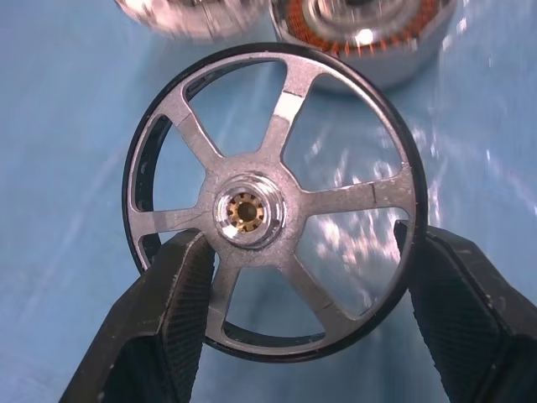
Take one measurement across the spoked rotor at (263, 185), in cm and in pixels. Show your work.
Physical size ≈ 8.4 cm
Edges: (170, 83), (384, 316)
Apparent size = √((384 − 170)² + (316 − 83)²) = 316 px
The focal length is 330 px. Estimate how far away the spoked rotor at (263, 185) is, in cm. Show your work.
Distance from the camera = focal length × physical size ÷ apparent size = 330 × 8.4 ÷ 316 = 8.8 cm
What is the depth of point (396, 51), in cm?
14.5
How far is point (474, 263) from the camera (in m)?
0.071
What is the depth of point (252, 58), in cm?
8.8
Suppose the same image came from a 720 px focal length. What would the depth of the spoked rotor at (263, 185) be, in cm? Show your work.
Distance from the camera = focal length × physical size ÷ apparent size = 720 × 8.4 ÷ 316 = 19.1 cm
